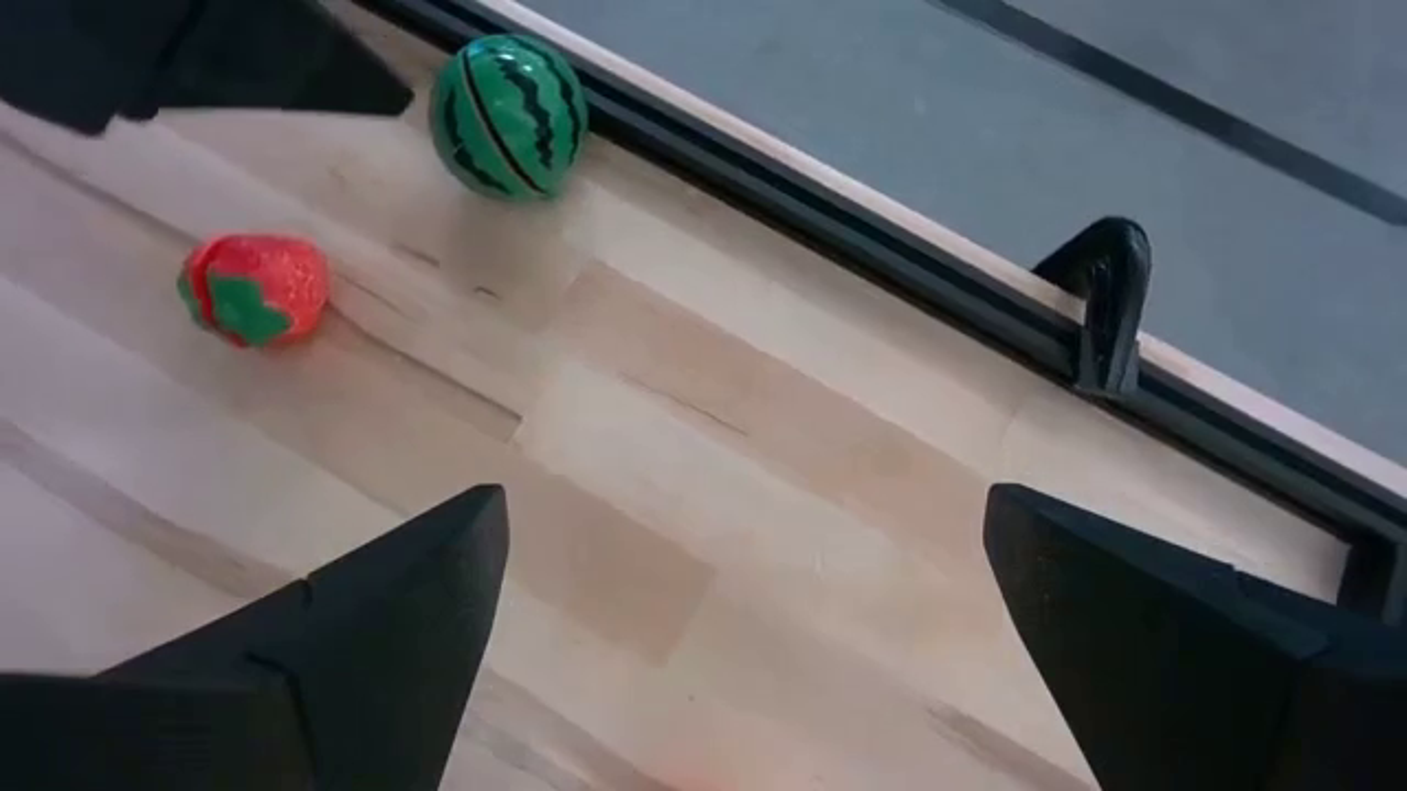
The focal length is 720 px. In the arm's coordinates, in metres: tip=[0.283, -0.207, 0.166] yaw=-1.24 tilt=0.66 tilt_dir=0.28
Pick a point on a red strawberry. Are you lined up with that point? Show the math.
Red strawberry: at (251, 282)
Where the gripper would land if lowered vertically: (713, 575)
Error right in the image ≈ -0.169 m
Error up in the image ≈ 0.099 m
Image right, in the arm's axes = (cos(yaw), sin(yaw)) = (cos(-1.24), sin(-1.24)) = (0.325, -0.946)
Image up, in the arm's axes = (-sin(yaw), cos(yaw)) = (0.946, 0.325)
Move = error right · image right + error up · image up = -0.169 · (0.325, -0.946) + 0.099 · (0.946, 0.325) = (0.039, 0.192) m
Target = tip + move = (0.283, -0.207) + (0.039, 0.192) = (0.322, -0.015) m
Length of the move = √(0.039² + 0.192²) = 0.196 m
Lined up (within 0.02 m)? 0.196 ≥ 0.02, so no
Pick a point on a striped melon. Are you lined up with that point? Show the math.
Striped melon: at (506, 97)
Where the gripper would land if lowered vertically: (713, 575)
Error right in the image ≈ -0.081 m
Error up in the image ≈ 0.171 m
Image right, in the arm's axes = (cos(yaw), sin(yaw)) = (cos(-1.24), sin(-1.24)) = (0.325, -0.946)
Image up, in the arm's axes = (-sin(yaw), cos(yaw)) = (0.946, 0.325)
Move = error right · image right + error up · image up = -0.081 · (0.325, -0.946) + 0.171 · (0.946, 0.325) = (0.135, 0.132) m
Target = tip + move = (0.283, -0.207) + (0.135, 0.132) = (0.418, -0.075) m
Length of the move = √(0.135² + 0.132²) = 0.189 m
Lined up (within 0.02 m)? 0.189 ≥ 0.02, so no
